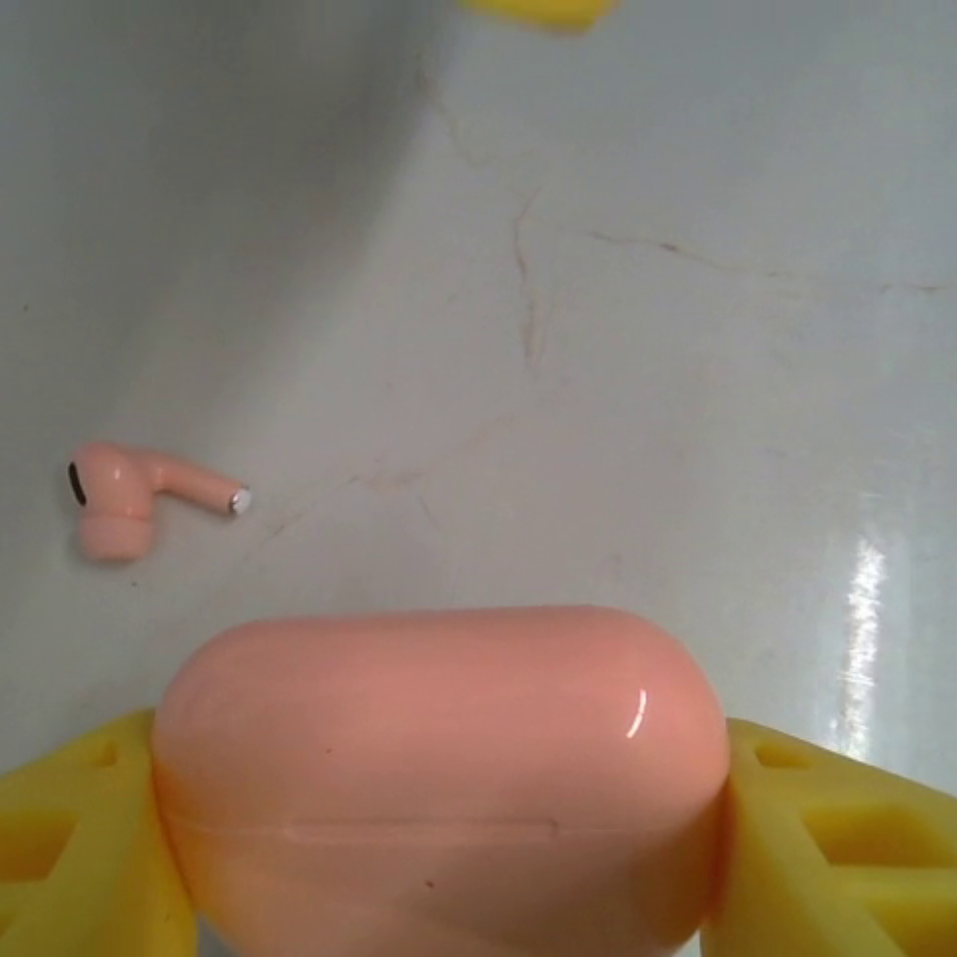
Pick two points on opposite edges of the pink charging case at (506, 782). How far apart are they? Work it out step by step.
Physical size ≈ 5.4 cm
Opposite edges: (156, 782), (722, 782)
Apparent size = 722 - 156 = 566 px
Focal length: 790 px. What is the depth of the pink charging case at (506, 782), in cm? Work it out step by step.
Depth = focal length × physical size / apparent size = 790 × 5.4 / 566 = 7.5 cm
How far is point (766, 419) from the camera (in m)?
0.161
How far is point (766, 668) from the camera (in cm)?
14.1
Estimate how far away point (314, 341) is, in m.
0.166
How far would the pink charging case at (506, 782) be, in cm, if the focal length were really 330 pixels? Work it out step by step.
Depth = focal length × physical size / apparent size = 330 × 5.4 / 566 = 3.1 cm
